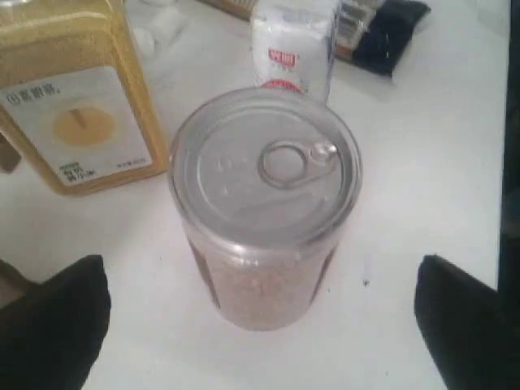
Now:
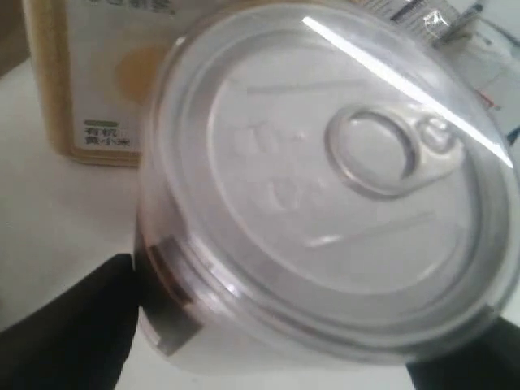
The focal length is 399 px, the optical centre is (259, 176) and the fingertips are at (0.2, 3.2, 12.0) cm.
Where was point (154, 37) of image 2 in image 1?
[60, 107]
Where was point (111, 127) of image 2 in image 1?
[76, 165]
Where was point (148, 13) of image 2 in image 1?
[47, 97]
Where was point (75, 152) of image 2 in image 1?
[68, 189]
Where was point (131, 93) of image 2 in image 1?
[75, 141]
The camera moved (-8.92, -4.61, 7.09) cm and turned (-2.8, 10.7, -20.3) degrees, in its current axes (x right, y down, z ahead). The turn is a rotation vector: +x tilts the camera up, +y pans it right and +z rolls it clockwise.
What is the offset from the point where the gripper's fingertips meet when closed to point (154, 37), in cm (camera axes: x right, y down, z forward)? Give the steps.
Same point in image 1: (60, 107)
Lens distortion: small
Corrected for the turn = (60, 107) rotated by (2.8, -10.7, 20.3) degrees = (1, -10)
Shift in x = 1 - 154 = -153 px
Pixels from centre = 1 - 259 = -258 px
Depth = (focal length * move right - pixels from centre * move ahead) / shift = (399 * (-8.92) - (-258) * 7.09) / (-153) = (-3559.08 - (-1829.22)) / (-153) = -1729.86 / (-153) = 11.3 cm
Right of the camera = (x - centre x) * depth / focal length = (154 - 259) * 11.3 / 399 = -3.0 cm
Down from the camera = (y - centre y) * depth / focal length = (37 - 176) * 11.3 / 399 = -3.9 cm
Offset = (right, down, depth) - fingertips = (-3.0, -3.9, 11.3) - (0.2, 3.2, 12.0) = (-3.2, -7.1, -0.7) cm
Between the fingers? no
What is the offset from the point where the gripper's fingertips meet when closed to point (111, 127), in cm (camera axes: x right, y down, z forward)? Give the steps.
Same point in image 1: (76, 165)
Lens distortion: small
Corrected for the turn = (76, 165) rotated by (2.8, -10.7, 20.3) degrees = (-3, 59)
Shift in x = -3 - 111 = -114 px
Pixels from centre = -3 - 259 = -262 px
Depth = (focal length * move right - pixels from centre * move ahead) / shift = (399 * (-8.92) - (-262) * 7.09) / (-114) = (-3559.08 - (-1857.58)) / (-114) = -1701.5 / (-114) = 14.9 cm
Right of the camera = (x - centre x) * depth / focal length = (111 - 259) * 14.9 / 399 = -5.5 cm
Down from the camera = (y - centre y) * depth / focal length = (127 - 176) * 14.9 / 399 = -1.8 cm
Offset = (right, down, depth) - fingertips = (-5.5, -1.8, 14.9) - (0.2, 3.2, 12.0) = (-5.7, -5.0, 2.9) cm
Between the fingers? no
